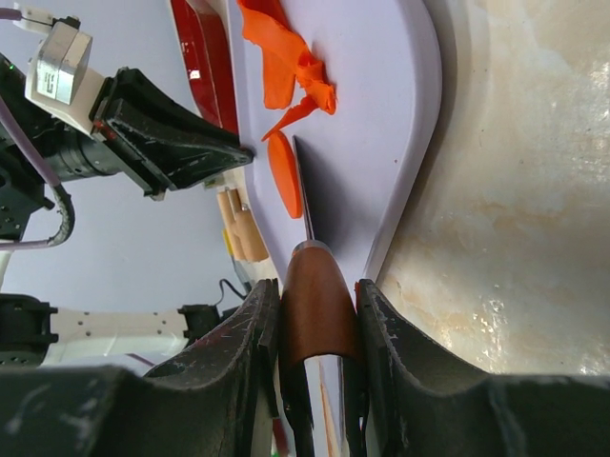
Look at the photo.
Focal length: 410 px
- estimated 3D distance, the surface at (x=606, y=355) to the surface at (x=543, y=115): 0.06 m
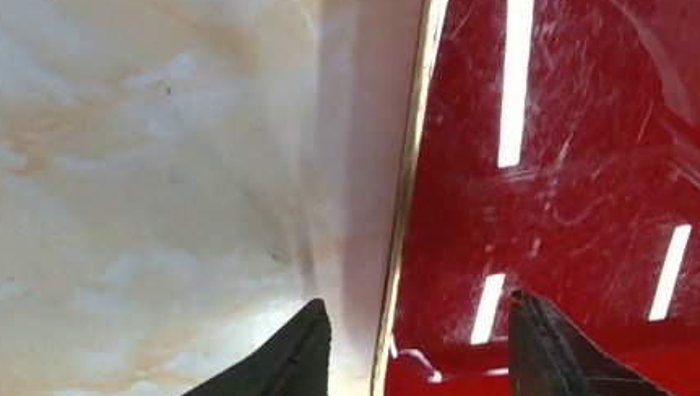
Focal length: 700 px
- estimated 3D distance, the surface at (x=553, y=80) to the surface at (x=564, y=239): 0.04 m
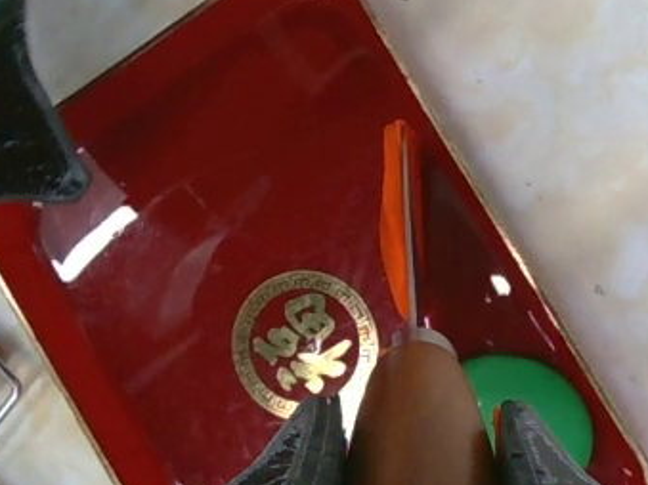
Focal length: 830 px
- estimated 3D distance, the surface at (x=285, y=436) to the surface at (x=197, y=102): 0.22 m
